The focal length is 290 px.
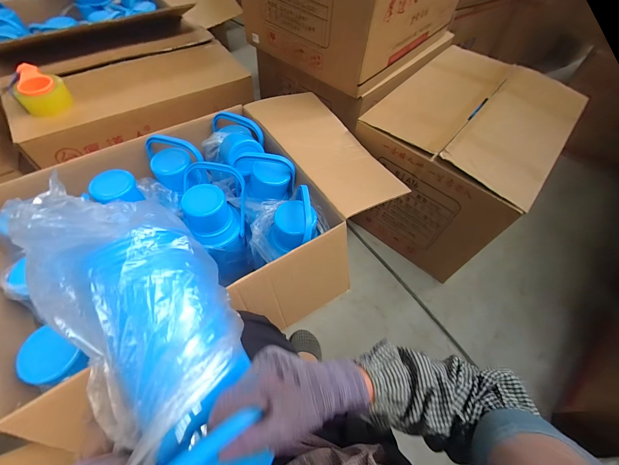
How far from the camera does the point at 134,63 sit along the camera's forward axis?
0.956m

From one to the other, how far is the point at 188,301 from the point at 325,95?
902 mm

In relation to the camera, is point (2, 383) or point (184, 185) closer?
point (2, 383)

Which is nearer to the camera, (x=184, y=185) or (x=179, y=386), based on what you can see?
(x=179, y=386)

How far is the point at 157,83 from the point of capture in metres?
0.953

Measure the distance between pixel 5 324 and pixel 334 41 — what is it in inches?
39.44

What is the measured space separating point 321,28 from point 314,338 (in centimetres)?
92.6

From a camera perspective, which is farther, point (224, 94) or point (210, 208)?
point (224, 94)

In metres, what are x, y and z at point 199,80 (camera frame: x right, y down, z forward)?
(-0.378, -0.520, 0.976)

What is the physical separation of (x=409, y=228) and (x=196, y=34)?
1.068 metres

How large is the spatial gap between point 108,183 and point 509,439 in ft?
2.855

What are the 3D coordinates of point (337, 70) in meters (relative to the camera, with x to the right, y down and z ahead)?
(0.085, -0.497, 0.878)

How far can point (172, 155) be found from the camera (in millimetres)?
763

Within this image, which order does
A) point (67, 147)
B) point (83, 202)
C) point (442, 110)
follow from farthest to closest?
point (442, 110) > point (67, 147) > point (83, 202)

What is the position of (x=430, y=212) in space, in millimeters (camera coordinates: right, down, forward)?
(374, -62, 883)

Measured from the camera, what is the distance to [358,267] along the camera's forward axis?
41.32 inches

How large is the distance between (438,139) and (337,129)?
29.3 cm

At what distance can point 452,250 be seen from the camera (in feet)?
3.052

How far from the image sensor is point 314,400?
0.271m

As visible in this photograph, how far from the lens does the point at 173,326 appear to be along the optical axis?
0.343m

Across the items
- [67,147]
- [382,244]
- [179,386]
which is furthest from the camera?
[382,244]

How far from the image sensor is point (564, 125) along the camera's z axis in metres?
0.842

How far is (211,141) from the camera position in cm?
79.5
